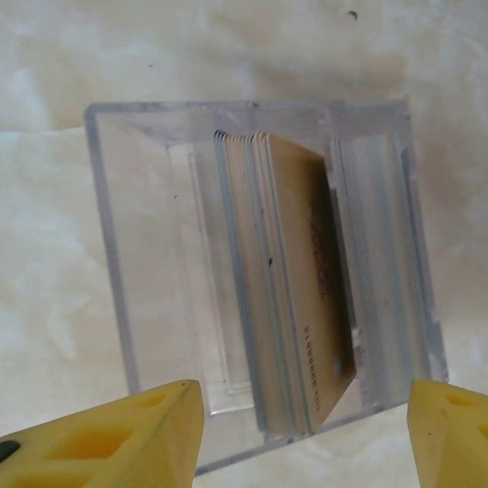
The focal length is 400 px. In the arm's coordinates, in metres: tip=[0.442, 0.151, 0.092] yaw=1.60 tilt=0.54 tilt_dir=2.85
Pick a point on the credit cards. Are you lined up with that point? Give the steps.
Credit cards: at (289, 295)
Where the gripper would land: (294, 380)
Offset right in the image ~ -0.001 m
Offset up in the image ~ 0.024 m
Image right, in the arm's axes = (cos(yaw), sin(yaw)) = (cos(1.60), sin(1.60)) = (-0.029, 1.000)
Image up, in the arm's axes = (-sin(yaw), cos(yaw)) = (-1.000, -0.029)
Move = offset right * image right + offset up * image up = -0.001 * (-0.029, 1.000) + 0.024 * (-1.000, -0.029) = (-0.024, -0.002) m
Target = tip + move = (0.442, 0.151) + (-0.024, -0.002) = (0.418, 0.149) m
Length of the move = sqrt((-0.024)**2 + (-0.002)**2) = 0.024 m
Lined up (within 0.02 m)? 0.024 >= 0.02, so no
